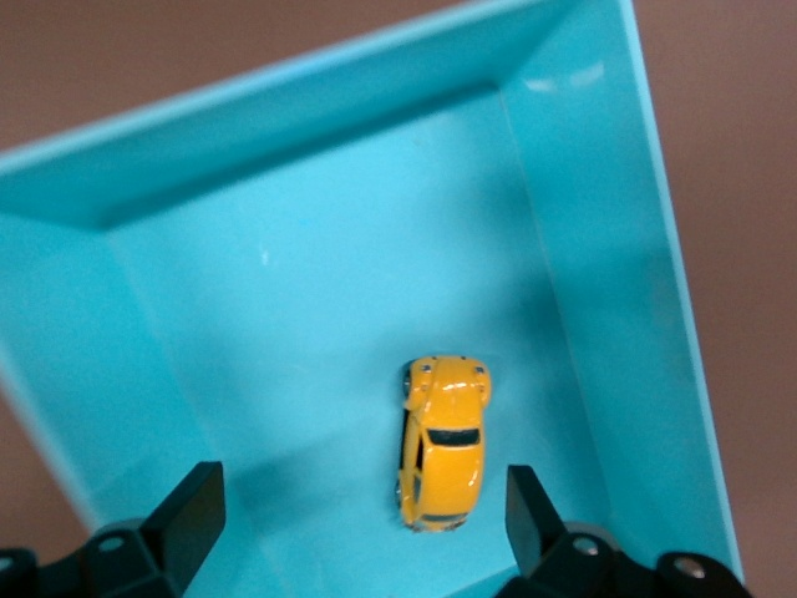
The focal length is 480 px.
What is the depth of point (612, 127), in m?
0.196
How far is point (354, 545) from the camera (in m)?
0.302
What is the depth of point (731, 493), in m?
0.353
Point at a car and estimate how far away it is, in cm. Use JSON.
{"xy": [443, 457], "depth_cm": 24.5}
